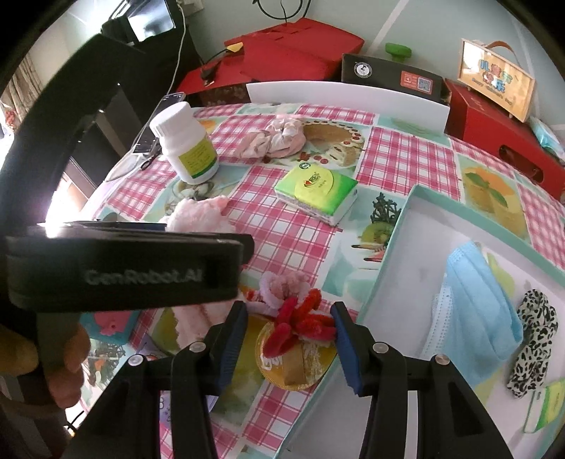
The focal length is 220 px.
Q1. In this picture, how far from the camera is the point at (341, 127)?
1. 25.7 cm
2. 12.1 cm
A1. 1

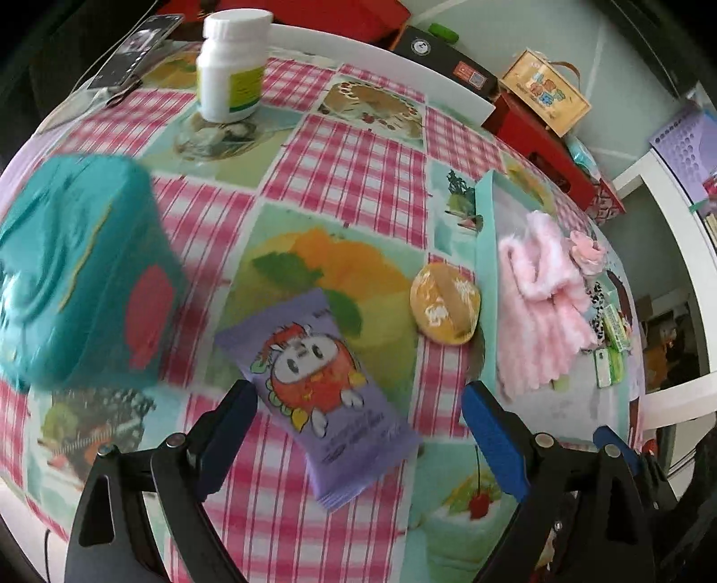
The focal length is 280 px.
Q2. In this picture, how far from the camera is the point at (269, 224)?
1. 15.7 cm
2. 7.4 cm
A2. 1

